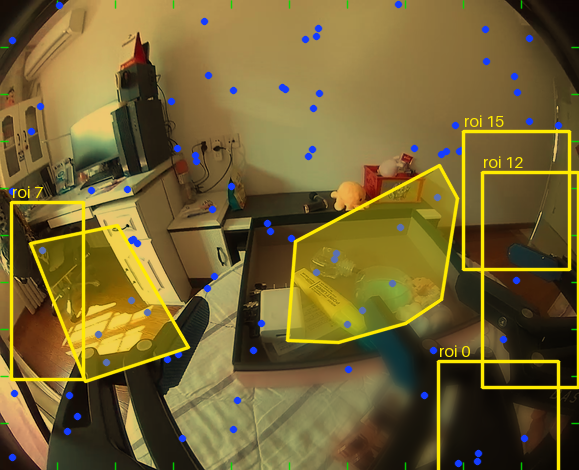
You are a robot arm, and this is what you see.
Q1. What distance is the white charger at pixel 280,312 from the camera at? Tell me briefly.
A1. 19.3 centimeters, roughly.

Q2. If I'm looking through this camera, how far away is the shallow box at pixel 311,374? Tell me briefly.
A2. 16.1 centimeters or so.

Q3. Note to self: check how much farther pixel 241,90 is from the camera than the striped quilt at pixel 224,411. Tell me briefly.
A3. by 84.2 centimeters

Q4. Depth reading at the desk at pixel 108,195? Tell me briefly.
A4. 73.8 centimeters or so.

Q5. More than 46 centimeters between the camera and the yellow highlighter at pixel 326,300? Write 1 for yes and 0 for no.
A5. 0

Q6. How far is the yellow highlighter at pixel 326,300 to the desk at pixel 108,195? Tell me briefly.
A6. Looks like 100.3 centimeters.

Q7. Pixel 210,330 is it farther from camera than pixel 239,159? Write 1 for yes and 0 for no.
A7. 0

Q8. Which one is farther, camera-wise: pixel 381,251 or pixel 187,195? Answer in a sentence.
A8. Pixel 187,195, it's more distant.

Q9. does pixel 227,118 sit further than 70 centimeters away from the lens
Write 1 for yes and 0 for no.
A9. 1

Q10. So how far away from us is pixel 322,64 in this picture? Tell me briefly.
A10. 92.7 centimeters from the camera.

